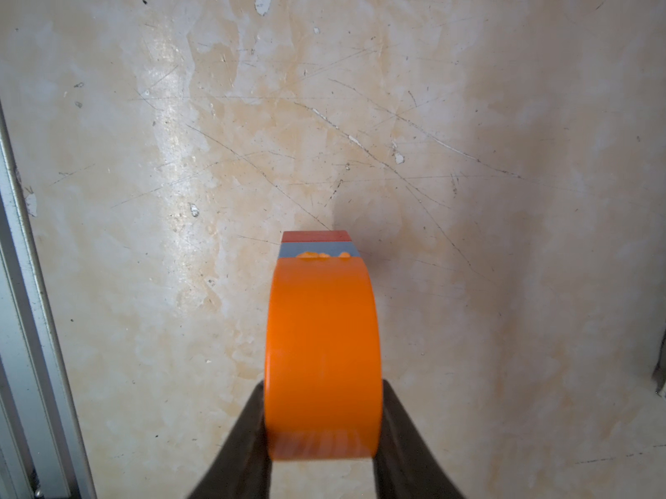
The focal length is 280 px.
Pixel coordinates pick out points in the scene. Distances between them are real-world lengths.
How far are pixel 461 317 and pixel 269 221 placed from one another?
0.548ft

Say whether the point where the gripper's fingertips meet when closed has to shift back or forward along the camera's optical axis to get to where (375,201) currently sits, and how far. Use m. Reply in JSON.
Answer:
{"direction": "forward", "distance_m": 0.100}

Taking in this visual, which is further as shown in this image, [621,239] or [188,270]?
[621,239]

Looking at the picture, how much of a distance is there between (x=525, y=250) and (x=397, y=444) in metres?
0.203

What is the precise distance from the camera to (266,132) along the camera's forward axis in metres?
0.174

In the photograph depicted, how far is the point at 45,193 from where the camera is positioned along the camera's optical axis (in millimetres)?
169

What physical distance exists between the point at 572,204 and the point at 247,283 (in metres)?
0.244

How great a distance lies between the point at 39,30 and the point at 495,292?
0.335 m

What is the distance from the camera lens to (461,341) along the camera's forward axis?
23.8cm

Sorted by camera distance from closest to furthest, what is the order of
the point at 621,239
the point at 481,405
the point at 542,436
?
the point at 621,239, the point at 481,405, the point at 542,436

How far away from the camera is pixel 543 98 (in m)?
0.189

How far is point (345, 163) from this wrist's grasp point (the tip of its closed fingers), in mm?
137

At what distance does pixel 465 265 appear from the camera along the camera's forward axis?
0.716 feet

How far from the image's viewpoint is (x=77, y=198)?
6.77 inches

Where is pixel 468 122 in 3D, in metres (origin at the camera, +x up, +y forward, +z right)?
(0.078, 0.188, 0.089)

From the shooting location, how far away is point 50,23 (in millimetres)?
145

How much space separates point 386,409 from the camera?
0.082m

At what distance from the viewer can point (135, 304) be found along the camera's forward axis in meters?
0.196

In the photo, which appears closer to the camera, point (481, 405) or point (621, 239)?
point (621, 239)

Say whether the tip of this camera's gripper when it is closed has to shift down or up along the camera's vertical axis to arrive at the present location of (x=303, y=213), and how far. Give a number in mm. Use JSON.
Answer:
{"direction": "up", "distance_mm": 72}

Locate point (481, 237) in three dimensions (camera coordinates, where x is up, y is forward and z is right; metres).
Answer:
(0.009, 0.213, 0.109)

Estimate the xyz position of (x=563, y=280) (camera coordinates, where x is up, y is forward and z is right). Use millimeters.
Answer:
(-23, 232, 182)

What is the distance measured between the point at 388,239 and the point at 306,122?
0.306ft

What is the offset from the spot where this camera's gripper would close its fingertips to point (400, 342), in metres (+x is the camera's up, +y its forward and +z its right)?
(-0.021, 0.136, 0.058)

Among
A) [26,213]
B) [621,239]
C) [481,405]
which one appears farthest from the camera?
[481,405]

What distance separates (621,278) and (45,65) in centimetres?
42.4

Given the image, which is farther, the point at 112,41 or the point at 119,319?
the point at 119,319
